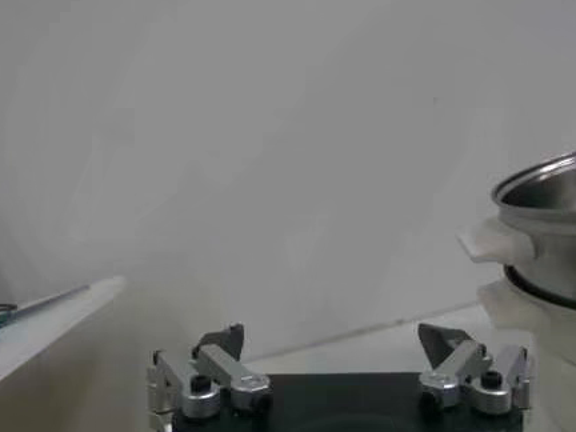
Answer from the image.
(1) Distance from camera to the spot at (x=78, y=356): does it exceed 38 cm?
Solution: Yep
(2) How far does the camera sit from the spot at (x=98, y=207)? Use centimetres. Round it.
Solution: 71 cm
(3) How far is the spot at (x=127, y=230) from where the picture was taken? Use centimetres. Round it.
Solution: 71 cm
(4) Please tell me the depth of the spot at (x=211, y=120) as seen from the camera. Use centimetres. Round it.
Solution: 67 cm
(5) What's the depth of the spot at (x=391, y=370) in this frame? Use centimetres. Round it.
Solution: 57 cm
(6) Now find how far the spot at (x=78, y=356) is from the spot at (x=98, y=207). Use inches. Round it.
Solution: 11 in
